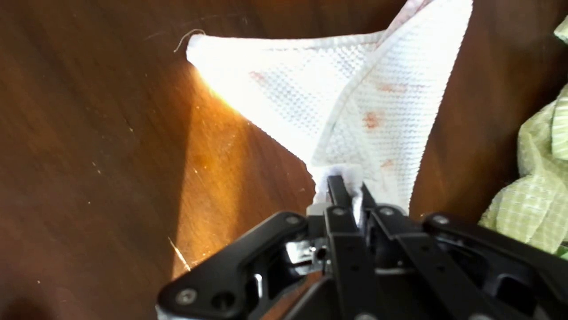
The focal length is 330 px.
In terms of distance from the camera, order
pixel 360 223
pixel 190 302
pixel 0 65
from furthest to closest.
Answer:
pixel 0 65
pixel 360 223
pixel 190 302

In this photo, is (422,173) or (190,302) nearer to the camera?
(190,302)

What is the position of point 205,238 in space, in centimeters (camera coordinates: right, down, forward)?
(-6.0, 5.7, 24.2)

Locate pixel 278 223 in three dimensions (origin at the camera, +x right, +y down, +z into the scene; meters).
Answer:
(-0.003, 0.022, 0.118)

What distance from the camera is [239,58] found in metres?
0.213

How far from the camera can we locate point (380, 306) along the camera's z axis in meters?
0.072

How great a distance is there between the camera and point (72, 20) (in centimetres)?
18.3

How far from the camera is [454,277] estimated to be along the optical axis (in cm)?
8.4

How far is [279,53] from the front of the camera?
0.221m

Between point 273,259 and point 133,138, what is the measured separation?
0.478ft

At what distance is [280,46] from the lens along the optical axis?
0.222m

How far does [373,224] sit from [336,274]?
0.045 m

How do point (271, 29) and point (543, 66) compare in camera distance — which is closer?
point (271, 29)

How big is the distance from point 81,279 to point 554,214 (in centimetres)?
40.9

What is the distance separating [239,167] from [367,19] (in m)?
0.150

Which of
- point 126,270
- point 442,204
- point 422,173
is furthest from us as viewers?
point 442,204

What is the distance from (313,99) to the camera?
8.84 inches

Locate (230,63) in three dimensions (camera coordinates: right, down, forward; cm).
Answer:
(-3.6, -6.3, 21.1)

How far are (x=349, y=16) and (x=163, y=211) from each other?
197 millimetres

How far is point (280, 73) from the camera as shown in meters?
0.220

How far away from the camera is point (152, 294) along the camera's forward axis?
0.772 feet
